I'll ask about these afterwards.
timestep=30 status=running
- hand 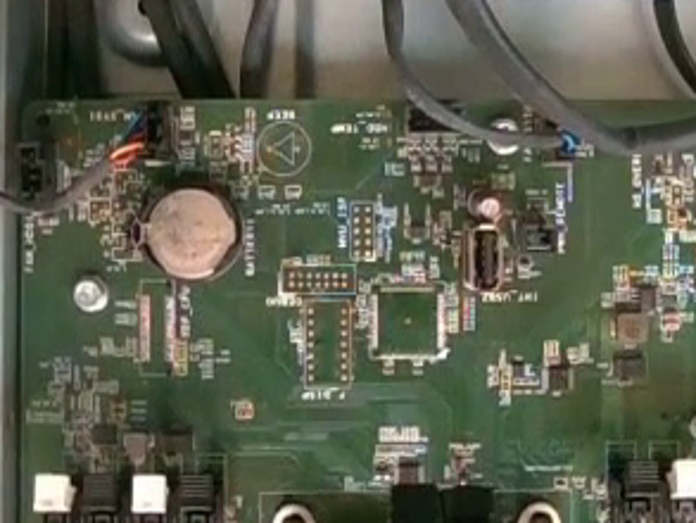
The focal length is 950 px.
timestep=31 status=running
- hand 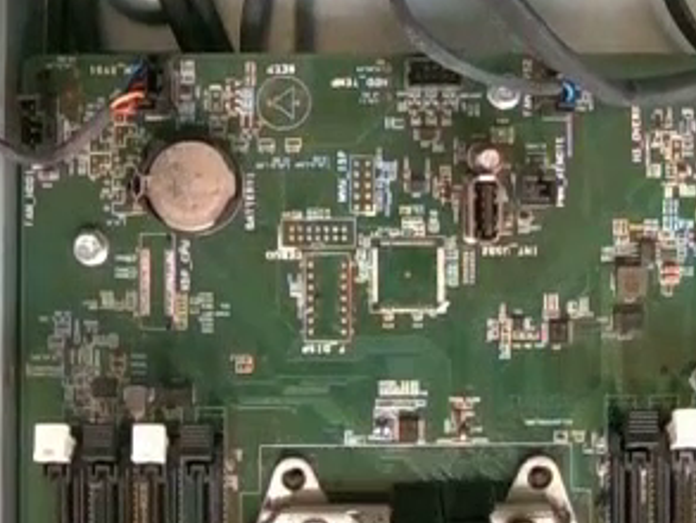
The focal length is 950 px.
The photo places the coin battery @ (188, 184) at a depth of 210 millimeters.
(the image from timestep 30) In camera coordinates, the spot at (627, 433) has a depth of 218 millimeters.
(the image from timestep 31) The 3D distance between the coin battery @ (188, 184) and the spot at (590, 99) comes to 93 millimeters.
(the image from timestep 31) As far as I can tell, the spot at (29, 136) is 210 millimeters from the camera.
